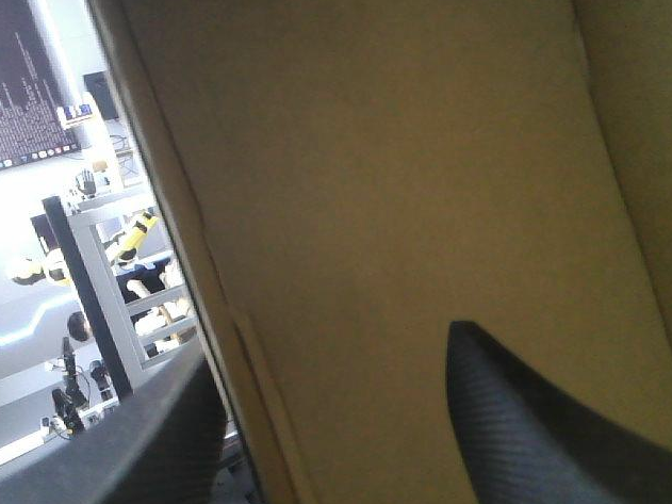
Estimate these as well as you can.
(1) Give me the depth of the surface at 25,393. Round it.
Solution: roughly 12ft
(2) How far away from the viewer does the surface at 22,71 sit? Round it.
Solution: roughly 12ft
(3) What depth would a depth sensor at the camera report for the surface at 77,155? Round it.
Solution: roughly 13ft
(4) The surface at 28,335 and the surface at 419,247: which of them is farther from the lens?
Solution: the surface at 28,335
(5) The surface at 39,466: less than 0.1ft from camera? (yes/no)
Solution: no
